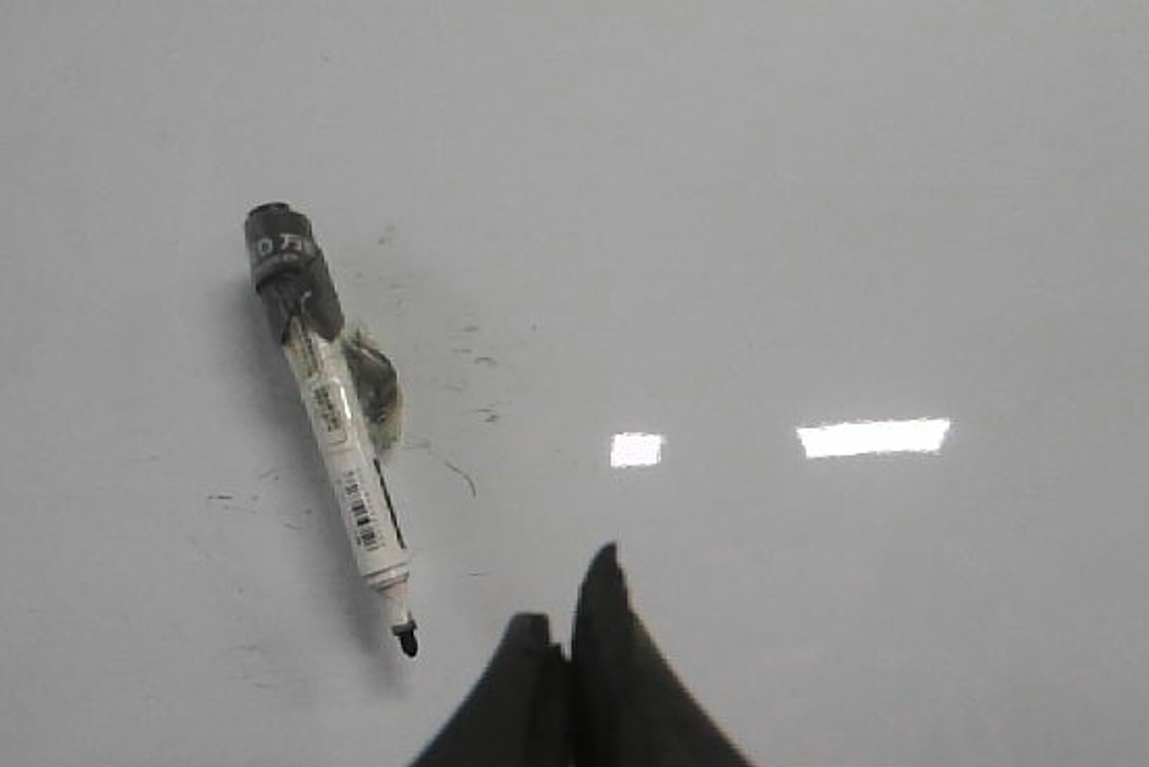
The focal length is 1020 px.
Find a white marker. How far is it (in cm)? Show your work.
Pixel: (289, 269)
Edge pixels: (265, 207), (406, 591)
Size in pixels = sqrt((406 - 265)^2 + (591 - 207)^2) = 409 px
Real size: about 11.8 cm
Depth = focal length * real size / size in pixels = 1020 * 11.8 / 409 = 29.4 cm
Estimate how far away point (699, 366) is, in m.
0.326
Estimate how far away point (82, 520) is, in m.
0.315
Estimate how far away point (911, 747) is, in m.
0.321
